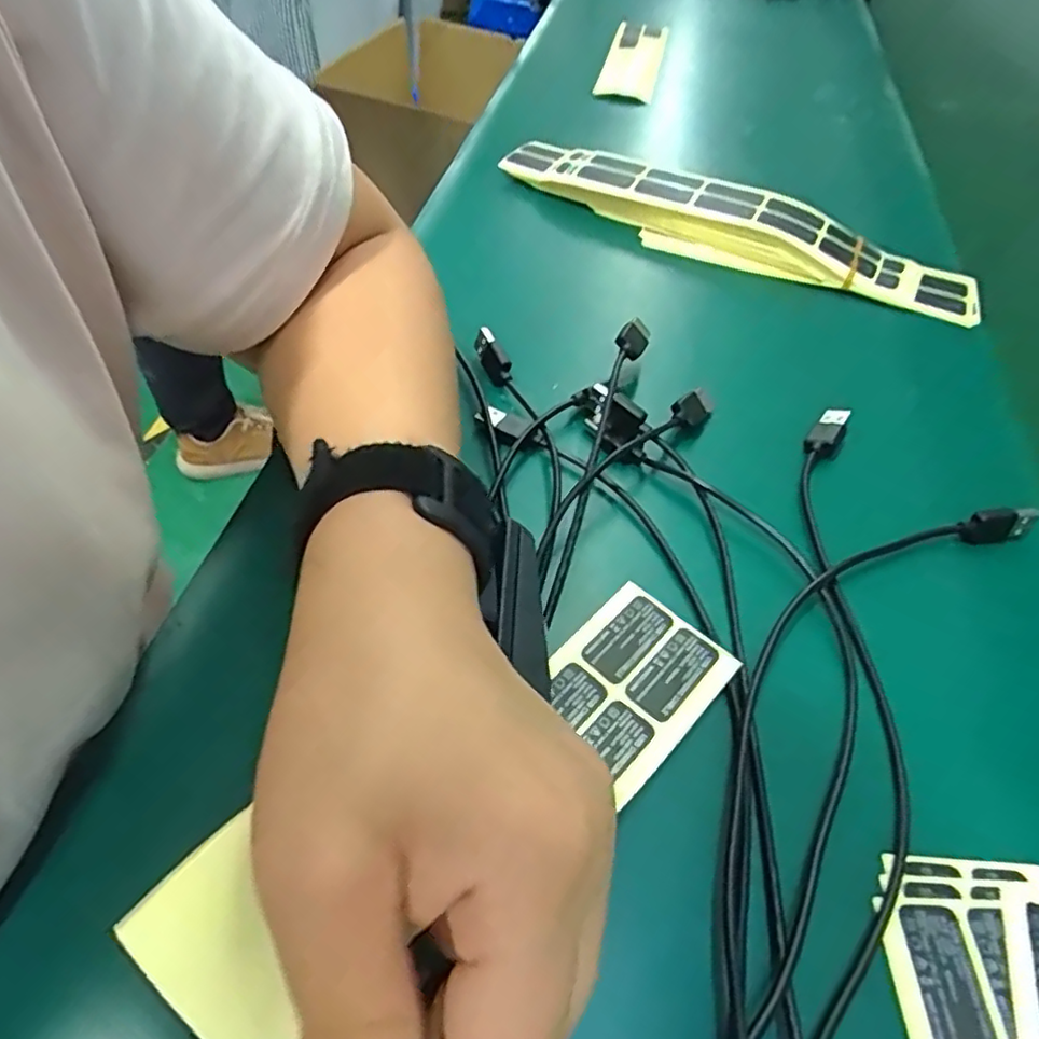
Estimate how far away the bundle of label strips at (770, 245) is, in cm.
42.9
